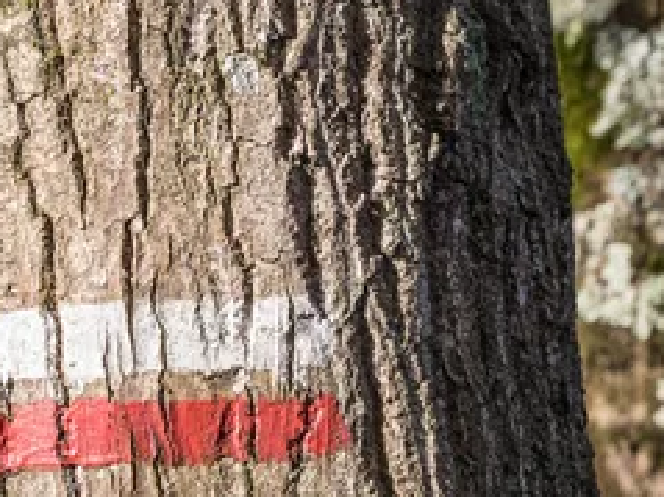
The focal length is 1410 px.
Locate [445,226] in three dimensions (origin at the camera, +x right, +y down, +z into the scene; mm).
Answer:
(89, -17, 1096)

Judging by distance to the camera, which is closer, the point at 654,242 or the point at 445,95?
the point at 445,95

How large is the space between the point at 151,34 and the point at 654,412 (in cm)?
131

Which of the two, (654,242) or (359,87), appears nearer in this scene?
(359,87)

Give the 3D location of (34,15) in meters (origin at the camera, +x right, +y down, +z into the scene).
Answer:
(-0.22, -0.17, 1.08)

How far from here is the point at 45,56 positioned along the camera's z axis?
1075 millimetres

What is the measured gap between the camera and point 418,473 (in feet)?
3.44

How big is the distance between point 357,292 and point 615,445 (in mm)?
1208

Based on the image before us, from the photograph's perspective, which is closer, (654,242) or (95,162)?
(95,162)

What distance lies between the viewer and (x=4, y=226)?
107 cm

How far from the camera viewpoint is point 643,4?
2.28 meters

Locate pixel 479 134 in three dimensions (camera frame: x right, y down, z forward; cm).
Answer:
(12, -9, 114)

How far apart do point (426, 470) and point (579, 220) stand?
1249 mm

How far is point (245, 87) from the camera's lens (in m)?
1.05

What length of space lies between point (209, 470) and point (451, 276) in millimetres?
240

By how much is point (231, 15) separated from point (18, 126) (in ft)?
0.59

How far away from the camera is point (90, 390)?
3.43ft

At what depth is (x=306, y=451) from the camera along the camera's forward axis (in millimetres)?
1030

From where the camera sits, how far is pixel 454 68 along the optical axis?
1.12m

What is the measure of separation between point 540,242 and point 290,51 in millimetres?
267

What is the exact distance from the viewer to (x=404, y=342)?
106cm
